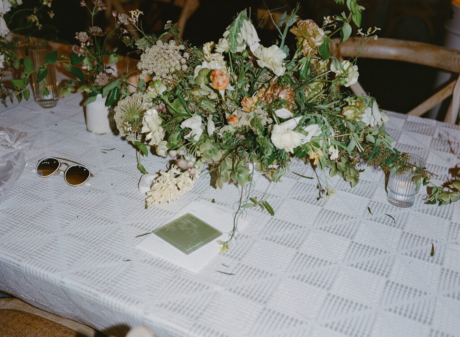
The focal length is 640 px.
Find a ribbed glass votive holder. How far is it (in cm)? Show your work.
Pixel: (404, 185)
Endpoints: (395, 206), (416, 155)
Size in pixels = √((416 - 395)² + (206 - 155)²) = 55 px
Real size ≈ 12.1 cm
Distance = focal length × real size / size in pixels = 640 × 12.1 / 55 = 140.8 cm
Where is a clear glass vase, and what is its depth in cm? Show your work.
Pixel: (49, 81)
Endpoints: (38, 43), (49, 107)
Size in pixels = √((49 - 38)² + (107 - 43)²) = 65 px
Real size ≈ 17.8 cm
Distance = focal length × real size / size in pixels = 640 × 17.8 / 65 = 175.3 cm
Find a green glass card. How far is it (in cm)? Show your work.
Pixel: (187, 233)
Endpoints: (153, 231), (221, 233)
Size in pixels = √((221 - 153)² + (233 - 231)²) = 68 px
Real size ≈ 14.0 cm
Distance = focal length × real size / size in pixels = 640 × 14.0 / 68 = 131.8 cm
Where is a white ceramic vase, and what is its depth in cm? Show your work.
Pixel: (99, 116)
Endpoints: (96, 96), (102, 133)
Size in pixels = √((102 - 96)² + (133 - 96)²) = 37 px
Real size ≈ 9.5 cm
Distance = focal length × real size / size in pixels = 640 × 9.5 / 37 = 164.3 cm
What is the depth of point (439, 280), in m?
1.247
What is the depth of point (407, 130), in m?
1.728
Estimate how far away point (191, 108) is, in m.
1.376
